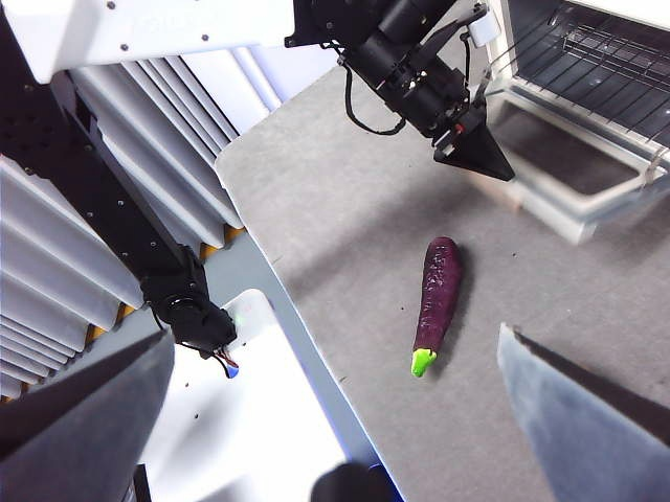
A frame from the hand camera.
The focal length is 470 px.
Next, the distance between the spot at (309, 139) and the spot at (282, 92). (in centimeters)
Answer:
Approx. 83.0 cm
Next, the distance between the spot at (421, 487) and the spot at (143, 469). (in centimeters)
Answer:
Approx. 29.0 cm
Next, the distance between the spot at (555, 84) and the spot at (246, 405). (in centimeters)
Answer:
Approx. 57.8 cm
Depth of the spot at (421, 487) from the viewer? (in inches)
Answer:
Approx. 17.8 in
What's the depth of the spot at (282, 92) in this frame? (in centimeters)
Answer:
Approx. 156.6 cm
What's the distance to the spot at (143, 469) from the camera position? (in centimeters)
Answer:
Approx. 50.3 cm
